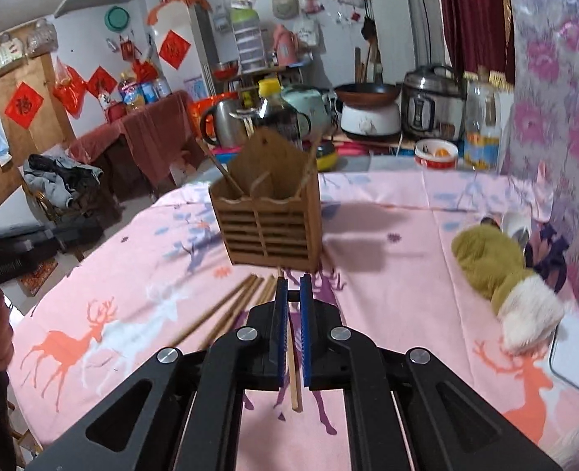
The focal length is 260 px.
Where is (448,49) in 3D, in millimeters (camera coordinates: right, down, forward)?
(615, -707, 642)

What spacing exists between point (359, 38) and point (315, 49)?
1.397 ft

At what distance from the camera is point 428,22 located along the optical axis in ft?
4.106

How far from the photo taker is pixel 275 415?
20.3 centimetres

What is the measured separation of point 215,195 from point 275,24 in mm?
2328

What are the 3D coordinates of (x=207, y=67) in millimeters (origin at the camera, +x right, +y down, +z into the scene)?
(-804, -1609, 1985)

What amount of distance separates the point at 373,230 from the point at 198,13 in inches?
103.87

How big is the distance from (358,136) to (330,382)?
2.880 ft

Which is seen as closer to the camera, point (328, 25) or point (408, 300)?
point (408, 300)

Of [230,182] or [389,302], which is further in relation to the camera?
[230,182]

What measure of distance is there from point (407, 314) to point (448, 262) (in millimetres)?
116

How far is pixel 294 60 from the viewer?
5.648ft

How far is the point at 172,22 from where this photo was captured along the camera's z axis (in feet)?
5.261

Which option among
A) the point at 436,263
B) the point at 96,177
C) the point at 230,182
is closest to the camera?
the point at 436,263

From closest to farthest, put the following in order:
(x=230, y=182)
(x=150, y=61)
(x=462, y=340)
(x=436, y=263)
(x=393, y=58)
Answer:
(x=462, y=340), (x=436, y=263), (x=230, y=182), (x=393, y=58), (x=150, y=61)

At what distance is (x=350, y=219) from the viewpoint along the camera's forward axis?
45.0cm

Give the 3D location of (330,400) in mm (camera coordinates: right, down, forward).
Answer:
(38, 161, 208)

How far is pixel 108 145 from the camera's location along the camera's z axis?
54.84 inches

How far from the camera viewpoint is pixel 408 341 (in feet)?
0.788

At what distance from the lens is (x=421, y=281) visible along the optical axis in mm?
305

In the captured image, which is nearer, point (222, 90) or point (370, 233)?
point (370, 233)

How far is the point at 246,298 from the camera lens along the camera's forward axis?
33.9cm

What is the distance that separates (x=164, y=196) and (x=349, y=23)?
214.1cm
